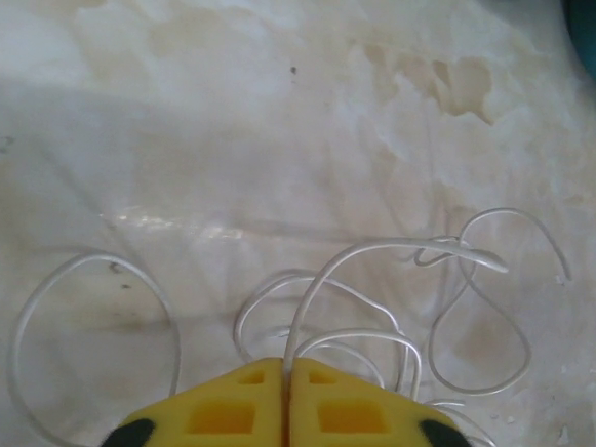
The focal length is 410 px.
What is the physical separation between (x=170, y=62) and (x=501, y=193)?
15.9 cm

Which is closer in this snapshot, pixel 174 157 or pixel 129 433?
pixel 129 433

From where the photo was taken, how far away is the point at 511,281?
202 millimetres

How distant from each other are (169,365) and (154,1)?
9.8 cm

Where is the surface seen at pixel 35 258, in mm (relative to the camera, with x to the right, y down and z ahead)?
(-62, 8, 92)

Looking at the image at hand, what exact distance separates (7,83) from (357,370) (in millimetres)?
137

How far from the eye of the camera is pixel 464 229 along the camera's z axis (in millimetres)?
180

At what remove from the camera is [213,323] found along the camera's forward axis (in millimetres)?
117

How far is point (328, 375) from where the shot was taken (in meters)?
0.08

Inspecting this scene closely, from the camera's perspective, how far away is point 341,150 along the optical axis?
140mm

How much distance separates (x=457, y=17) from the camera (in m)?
0.17

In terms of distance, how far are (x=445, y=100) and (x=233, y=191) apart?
4.04 inches

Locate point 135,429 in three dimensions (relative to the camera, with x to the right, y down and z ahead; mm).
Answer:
(-25, 32, 60)

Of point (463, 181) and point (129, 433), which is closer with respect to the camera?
point (129, 433)

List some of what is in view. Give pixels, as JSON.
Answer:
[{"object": "white cable", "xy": [369, 244]}]

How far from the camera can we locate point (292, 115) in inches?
5.07

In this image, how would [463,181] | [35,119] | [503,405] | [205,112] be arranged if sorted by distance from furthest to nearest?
1. [503,405]
2. [463,181]
3. [205,112]
4. [35,119]

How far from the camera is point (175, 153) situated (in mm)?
109
